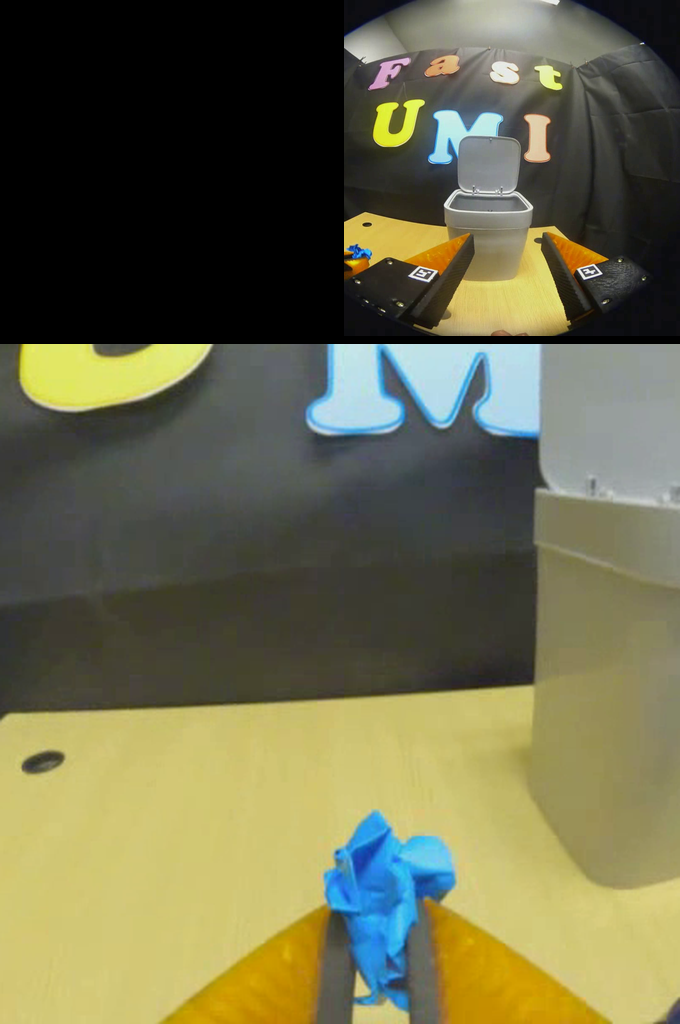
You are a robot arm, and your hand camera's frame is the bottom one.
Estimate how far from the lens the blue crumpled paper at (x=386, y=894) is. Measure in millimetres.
129 millimetres
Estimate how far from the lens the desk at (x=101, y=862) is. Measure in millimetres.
419 millimetres
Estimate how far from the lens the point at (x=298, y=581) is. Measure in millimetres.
701 millimetres
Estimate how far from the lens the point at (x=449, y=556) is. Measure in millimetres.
702 millimetres
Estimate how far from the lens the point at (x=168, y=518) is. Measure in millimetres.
649 millimetres
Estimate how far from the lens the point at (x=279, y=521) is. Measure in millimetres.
664 millimetres
